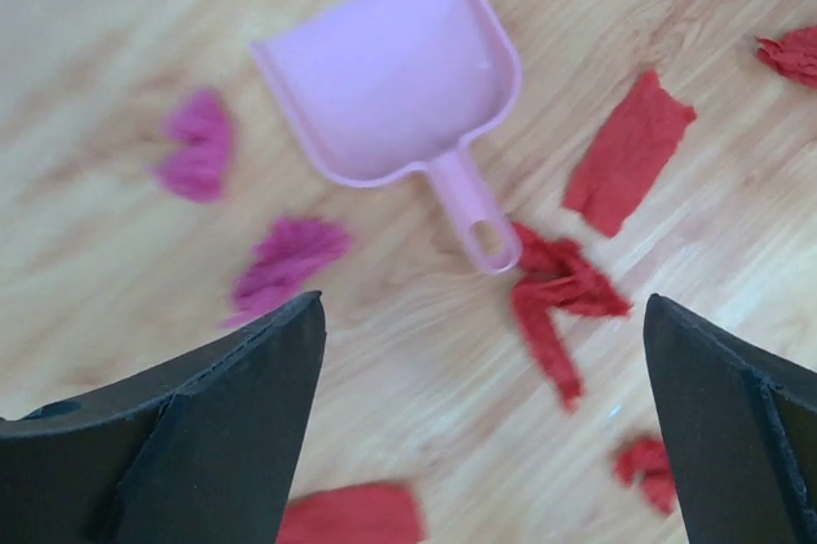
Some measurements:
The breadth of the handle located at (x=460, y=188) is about 3 centimeters.
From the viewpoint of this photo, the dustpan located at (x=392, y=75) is 36 centimeters away.
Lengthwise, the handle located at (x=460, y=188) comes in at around 8 centimeters.
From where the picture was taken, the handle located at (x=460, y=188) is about 33 centimeters away.
